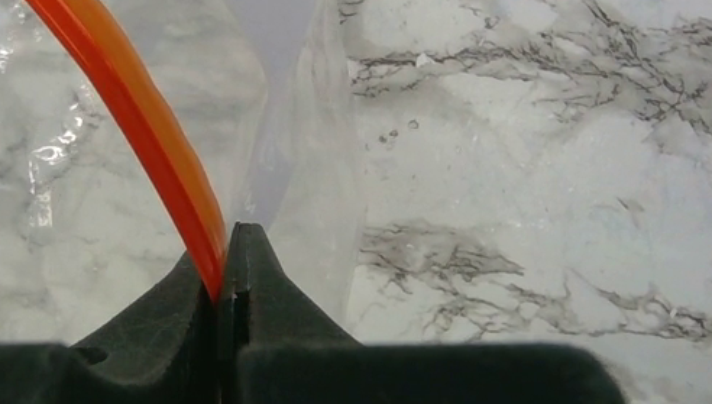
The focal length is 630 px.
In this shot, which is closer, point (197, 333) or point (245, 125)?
point (197, 333)

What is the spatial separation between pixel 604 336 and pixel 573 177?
0.088 meters

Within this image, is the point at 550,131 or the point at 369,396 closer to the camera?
the point at 369,396

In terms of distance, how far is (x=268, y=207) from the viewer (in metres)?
0.383

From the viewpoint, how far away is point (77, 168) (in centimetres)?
37.3

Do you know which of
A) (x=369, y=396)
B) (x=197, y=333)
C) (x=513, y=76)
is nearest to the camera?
(x=369, y=396)

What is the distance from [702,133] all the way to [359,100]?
0.183m

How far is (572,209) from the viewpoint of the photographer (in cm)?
36.6

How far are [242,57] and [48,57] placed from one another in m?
0.125

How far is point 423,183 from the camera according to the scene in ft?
1.206

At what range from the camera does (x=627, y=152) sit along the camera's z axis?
0.364 metres

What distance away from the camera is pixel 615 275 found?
367mm

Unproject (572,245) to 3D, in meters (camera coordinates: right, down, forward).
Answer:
(0.116, 0.023, 0.367)

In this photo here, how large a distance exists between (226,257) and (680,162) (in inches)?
12.48

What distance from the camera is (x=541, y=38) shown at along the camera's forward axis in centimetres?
36.2

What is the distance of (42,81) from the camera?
1.215 ft

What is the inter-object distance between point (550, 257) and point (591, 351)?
0.055 m

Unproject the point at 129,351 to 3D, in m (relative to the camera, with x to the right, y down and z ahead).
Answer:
(-0.027, 0.018, 0.073)

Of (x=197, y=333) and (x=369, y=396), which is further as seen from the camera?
(x=197, y=333)

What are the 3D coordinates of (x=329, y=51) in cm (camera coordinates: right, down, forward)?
(-1.7, -9.0, 37.0)

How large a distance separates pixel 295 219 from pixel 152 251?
0.295 feet

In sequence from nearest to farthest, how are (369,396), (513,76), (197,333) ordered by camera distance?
1. (369,396)
2. (197,333)
3. (513,76)

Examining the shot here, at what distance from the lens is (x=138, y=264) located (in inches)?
14.73
